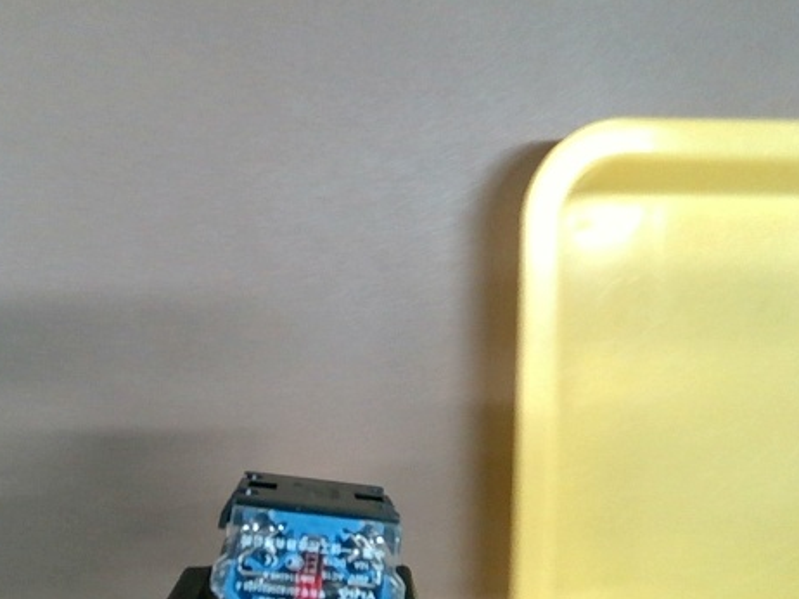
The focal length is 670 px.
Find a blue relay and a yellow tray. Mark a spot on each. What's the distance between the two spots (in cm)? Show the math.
Blue relay: at (306, 565), depth ≈ 12.8 cm
Yellow tray: at (703, 513), depth ≈ 29.5 cm
Offset in the image plane ≈ 17.0 cm
Depth offset = 29.5 − 12.8 = 16.7 cm
Distance = √(offset in the image plane² + depth offset²) = √(17.0² + 16.7²) = 23.8 cm
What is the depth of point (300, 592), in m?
0.126
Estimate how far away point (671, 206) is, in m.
0.272
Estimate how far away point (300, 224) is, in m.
0.256
